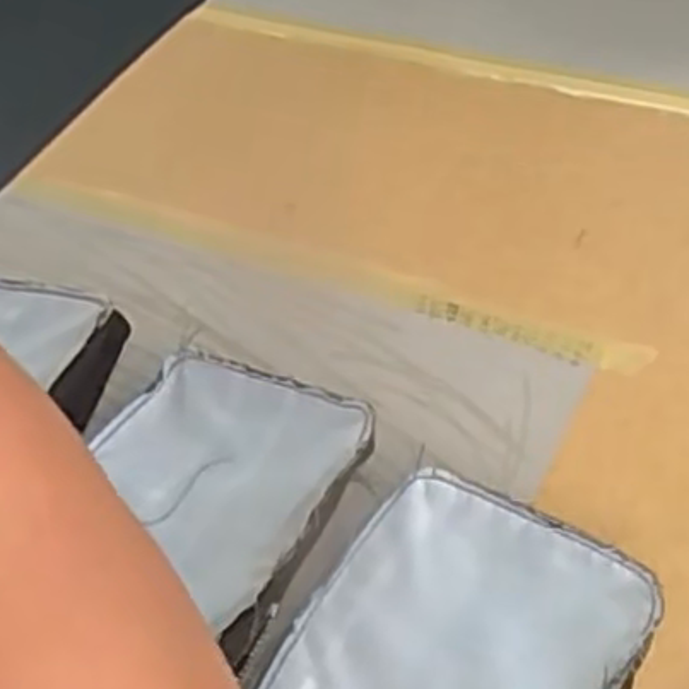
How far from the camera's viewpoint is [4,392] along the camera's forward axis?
0.227m

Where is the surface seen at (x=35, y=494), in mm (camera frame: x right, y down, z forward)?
(-60, 29, 220)

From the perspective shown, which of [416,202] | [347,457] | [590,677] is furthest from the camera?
[416,202]

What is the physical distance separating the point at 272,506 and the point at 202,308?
5.36 inches

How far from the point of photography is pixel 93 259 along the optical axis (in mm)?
552

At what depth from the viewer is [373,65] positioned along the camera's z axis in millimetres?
603

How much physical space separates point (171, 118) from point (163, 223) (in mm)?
87

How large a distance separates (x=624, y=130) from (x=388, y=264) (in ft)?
0.487

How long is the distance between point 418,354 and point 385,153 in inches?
5.63

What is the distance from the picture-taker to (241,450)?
44.3 cm

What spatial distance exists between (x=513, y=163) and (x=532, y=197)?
0.029 metres

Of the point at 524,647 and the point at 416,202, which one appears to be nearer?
the point at 524,647

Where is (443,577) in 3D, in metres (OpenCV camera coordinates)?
(0.039, 0.087, 0.390)

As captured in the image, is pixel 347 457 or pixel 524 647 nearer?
pixel 524 647

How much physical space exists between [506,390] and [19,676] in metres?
0.273

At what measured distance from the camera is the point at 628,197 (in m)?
0.493

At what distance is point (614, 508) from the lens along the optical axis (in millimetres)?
396

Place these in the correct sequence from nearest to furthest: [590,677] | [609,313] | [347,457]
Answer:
[590,677], [347,457], [609,313]

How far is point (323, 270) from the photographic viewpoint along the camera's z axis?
0.516 metres

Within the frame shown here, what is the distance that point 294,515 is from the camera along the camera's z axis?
1.334ft

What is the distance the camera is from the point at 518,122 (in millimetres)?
548

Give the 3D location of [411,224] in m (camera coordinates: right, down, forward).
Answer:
(0.035, -0.062, 0.523)
